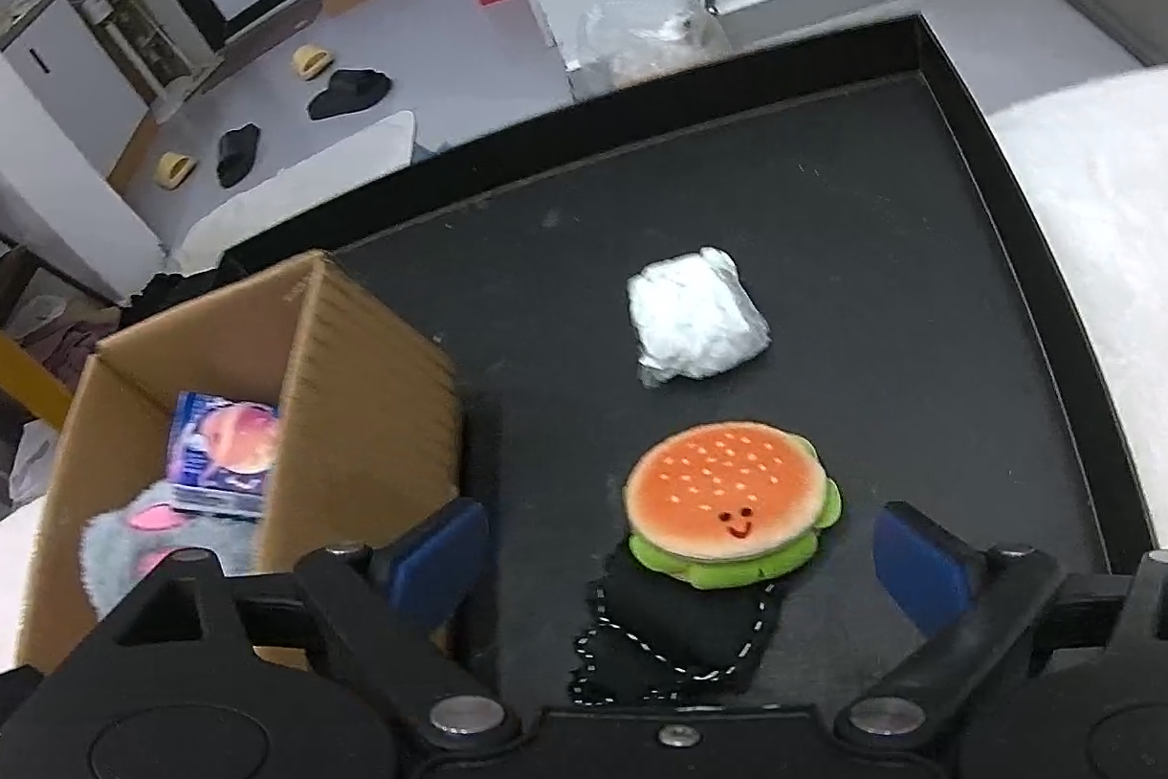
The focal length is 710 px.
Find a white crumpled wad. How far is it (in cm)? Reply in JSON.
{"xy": [695, 330], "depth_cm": 24.5}
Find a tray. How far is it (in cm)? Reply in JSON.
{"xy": [851, 187], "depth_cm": 28.7}
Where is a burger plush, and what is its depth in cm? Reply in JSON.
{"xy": [732, 498], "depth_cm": 19.9}
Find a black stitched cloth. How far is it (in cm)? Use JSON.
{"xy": [679, 632], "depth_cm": 20.0}
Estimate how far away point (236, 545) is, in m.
0.22
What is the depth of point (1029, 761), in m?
0.05
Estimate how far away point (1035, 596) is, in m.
0.08
